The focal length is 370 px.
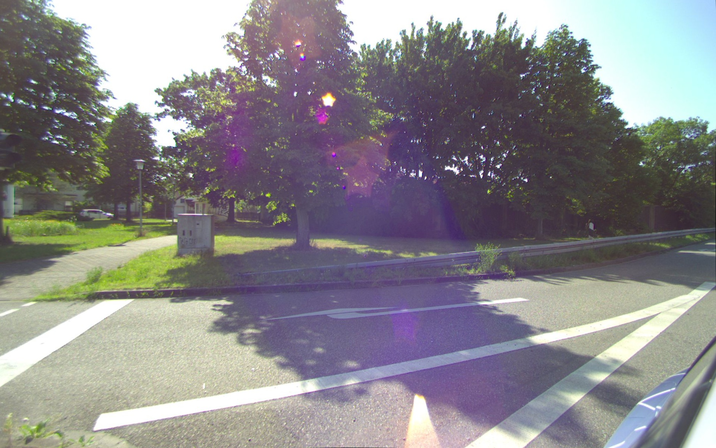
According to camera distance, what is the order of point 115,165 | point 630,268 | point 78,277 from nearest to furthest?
point 78,277 → point 630,268 → point 115,165

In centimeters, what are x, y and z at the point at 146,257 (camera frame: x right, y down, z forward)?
(-632, 110, 1132)

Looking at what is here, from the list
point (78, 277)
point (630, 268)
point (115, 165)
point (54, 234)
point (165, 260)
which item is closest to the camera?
point (78, 277)

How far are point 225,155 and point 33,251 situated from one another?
6.79 meters

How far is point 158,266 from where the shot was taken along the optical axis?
980 centimetres

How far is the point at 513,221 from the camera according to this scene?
25888mm

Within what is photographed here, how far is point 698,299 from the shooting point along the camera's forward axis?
691cm

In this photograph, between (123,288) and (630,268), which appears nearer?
(123,288)

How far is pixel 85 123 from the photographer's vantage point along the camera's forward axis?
14.6 m

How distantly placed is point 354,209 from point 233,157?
567 inches

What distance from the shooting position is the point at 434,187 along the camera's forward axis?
19.3 m

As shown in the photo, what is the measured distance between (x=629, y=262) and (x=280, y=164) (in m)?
12.5

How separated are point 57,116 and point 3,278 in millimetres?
7741

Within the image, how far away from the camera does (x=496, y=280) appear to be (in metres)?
9.20

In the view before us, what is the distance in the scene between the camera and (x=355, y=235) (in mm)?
22231

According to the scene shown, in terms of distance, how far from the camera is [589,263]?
464 inches

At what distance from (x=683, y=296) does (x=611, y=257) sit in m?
6.60

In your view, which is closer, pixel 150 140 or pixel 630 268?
pixel 630 268

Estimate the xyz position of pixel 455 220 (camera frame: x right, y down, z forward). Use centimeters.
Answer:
(613, 7, 2215)

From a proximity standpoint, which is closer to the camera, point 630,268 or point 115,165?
point 630,268

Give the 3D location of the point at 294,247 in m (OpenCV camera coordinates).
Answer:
(-2.09, 0.95, 13.05)

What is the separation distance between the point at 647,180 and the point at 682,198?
42.8 feet

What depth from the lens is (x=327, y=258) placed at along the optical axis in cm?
1107
